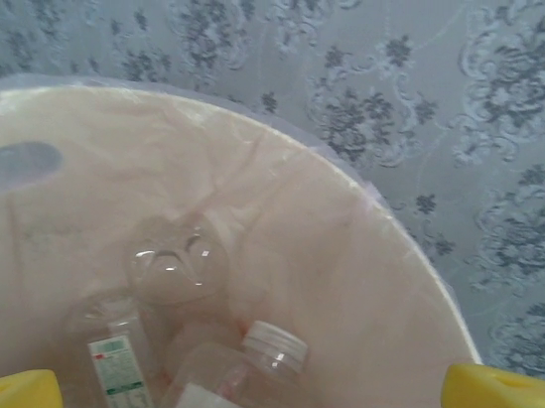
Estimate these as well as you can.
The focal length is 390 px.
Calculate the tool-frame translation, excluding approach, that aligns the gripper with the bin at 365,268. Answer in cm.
right: 5.7 centimetres, down: 2.1 centimetres
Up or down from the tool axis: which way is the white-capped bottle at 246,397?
down
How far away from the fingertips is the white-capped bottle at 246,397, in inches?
approximately 6.0 inches
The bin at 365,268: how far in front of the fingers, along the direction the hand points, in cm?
approximately 9.4 centimetres
